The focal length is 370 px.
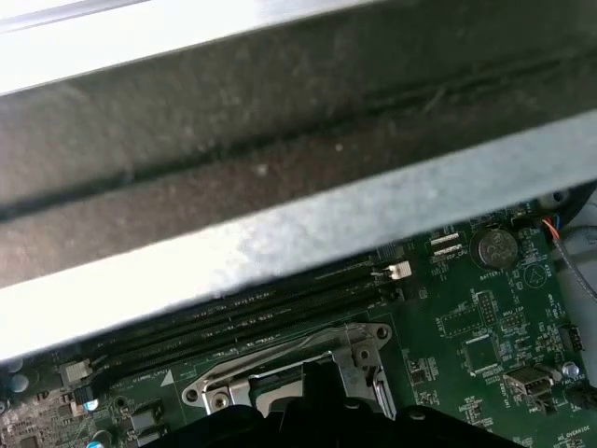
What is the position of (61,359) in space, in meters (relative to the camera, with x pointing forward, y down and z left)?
(0.165, 0.059, 0.107)

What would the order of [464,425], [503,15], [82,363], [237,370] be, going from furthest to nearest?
1. [237,370]
2. [82,363]
3. [464,425]
4. [503,15]

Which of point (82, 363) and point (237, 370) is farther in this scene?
point (237, 370)

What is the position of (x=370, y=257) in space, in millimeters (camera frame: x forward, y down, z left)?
(175, 14, -34)

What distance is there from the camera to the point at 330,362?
0.551 feet

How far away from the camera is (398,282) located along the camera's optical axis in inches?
6.93

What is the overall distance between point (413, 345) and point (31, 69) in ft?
0.79

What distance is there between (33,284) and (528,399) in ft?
0.72

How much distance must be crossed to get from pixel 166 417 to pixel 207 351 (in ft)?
0.12

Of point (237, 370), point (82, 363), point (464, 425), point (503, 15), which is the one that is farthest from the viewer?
point (237, 370)

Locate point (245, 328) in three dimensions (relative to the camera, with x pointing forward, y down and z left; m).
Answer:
(0.171, 0.046, 0.025)

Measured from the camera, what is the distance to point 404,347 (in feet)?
0.58

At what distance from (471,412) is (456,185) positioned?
191mm

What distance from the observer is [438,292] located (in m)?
0.18

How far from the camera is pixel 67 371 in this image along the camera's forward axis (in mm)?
147

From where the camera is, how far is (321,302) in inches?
6.84

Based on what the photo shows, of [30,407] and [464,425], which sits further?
[30,407]

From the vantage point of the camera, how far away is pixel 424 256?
18.1 cm

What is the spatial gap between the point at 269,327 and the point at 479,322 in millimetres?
104

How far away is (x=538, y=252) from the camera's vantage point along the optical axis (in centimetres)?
18.6

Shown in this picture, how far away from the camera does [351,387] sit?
16.8cm

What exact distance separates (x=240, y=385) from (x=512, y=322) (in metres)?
0.14

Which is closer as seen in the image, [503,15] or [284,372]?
[503,15]
